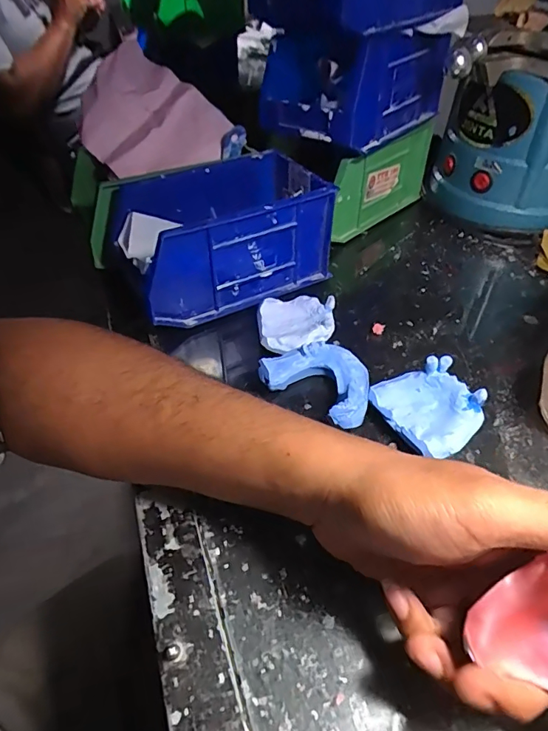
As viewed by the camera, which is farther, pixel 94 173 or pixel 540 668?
pixel 94 173

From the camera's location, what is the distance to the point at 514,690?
172 millimetres

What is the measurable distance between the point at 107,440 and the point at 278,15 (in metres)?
0.345

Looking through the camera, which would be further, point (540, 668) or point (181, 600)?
point (181, 600)

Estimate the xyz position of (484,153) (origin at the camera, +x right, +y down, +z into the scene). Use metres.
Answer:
(0.200, -0.202, 0.452)

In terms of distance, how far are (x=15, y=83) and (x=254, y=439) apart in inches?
52.69

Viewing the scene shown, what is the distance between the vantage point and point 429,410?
1.041ft

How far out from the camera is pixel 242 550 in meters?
0.261

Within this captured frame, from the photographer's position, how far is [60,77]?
108.2 cm

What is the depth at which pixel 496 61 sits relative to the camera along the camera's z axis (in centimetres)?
39.8

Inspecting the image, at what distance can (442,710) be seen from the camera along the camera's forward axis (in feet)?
0.688

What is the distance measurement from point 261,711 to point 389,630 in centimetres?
7.0

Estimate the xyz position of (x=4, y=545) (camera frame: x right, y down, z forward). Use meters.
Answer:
(-0.617, 0.412, 1.091)

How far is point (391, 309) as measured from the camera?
0.406 m

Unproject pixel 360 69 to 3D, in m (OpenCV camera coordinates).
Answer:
(0.065, -0.223, 0.358)

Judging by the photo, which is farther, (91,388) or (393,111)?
(393,111)

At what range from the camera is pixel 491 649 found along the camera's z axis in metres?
0.175

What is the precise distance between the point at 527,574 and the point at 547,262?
1.212 ft

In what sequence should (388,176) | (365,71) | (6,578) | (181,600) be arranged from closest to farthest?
1. (181,600)
2. (365,71)
3. (388,176)
4. (6,578)

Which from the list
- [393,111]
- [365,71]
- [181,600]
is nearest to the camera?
[181,600]

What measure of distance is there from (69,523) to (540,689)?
115.2cm

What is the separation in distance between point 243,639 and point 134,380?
0.140 metres

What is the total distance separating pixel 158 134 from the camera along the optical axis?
432 mm
